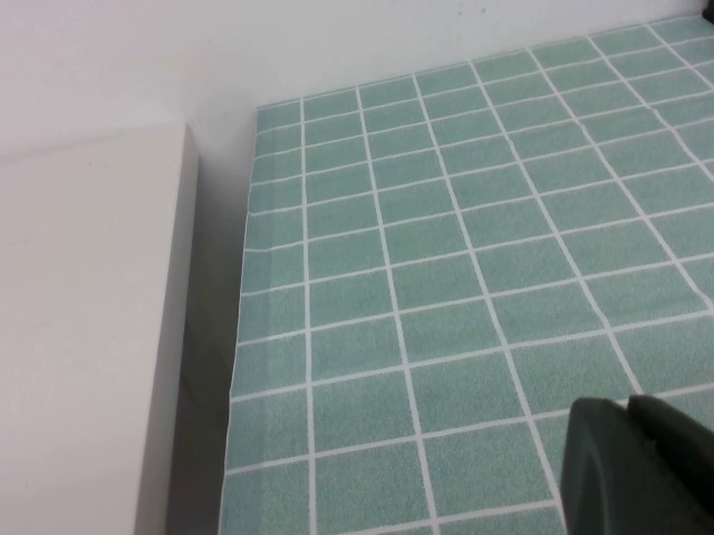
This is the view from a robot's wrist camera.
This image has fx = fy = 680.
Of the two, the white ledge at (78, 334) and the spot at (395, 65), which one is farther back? The spot at (395, 65)
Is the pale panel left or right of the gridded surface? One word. Left
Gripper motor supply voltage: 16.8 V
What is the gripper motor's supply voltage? 16.8 V
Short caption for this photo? Green surface with white grid lines
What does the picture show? A green surface marked with a white grid sits between pale walls, with part of a dark gripper at the lower right.
